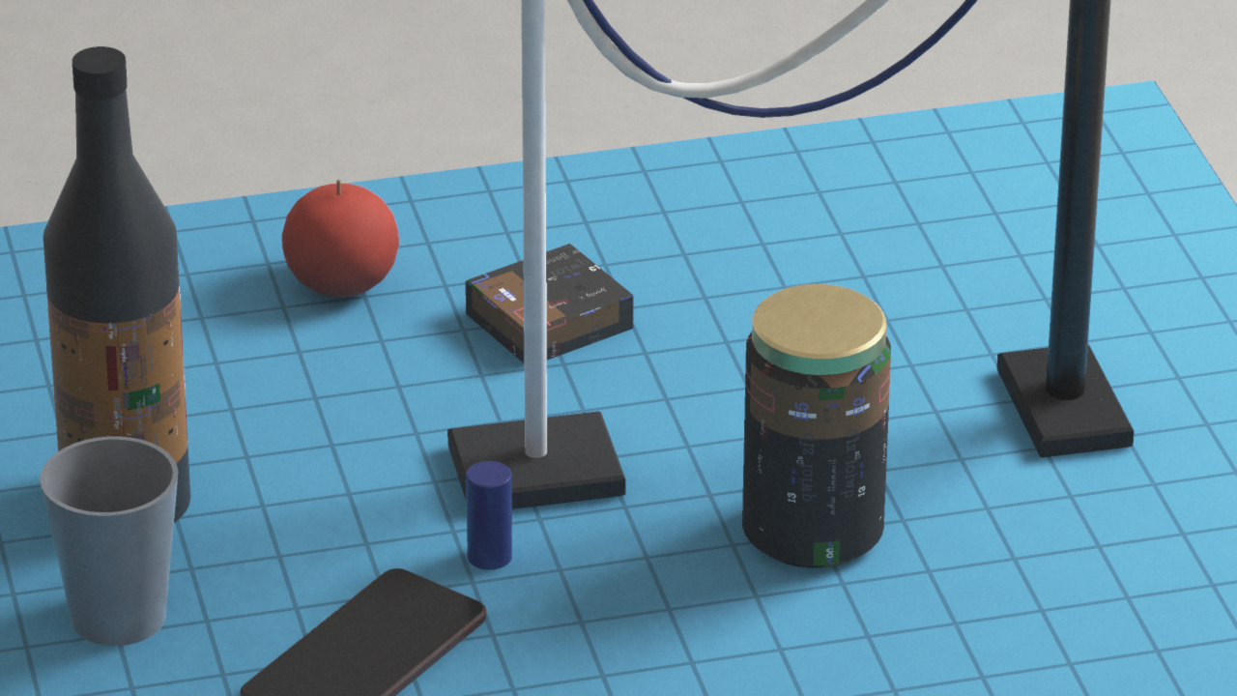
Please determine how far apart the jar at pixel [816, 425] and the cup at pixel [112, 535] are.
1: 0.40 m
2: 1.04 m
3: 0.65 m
1: 0.40 m
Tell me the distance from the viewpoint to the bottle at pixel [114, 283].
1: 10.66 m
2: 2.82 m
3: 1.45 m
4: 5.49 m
2: 2.82 m
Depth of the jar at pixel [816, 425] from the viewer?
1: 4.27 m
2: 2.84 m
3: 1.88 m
2: 2.84 m
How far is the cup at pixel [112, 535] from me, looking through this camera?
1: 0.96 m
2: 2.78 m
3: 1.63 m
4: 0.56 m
2: 2.78 m
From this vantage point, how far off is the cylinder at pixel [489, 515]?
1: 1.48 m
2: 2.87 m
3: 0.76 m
2: 2.87 m
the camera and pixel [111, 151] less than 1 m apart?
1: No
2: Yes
1: No
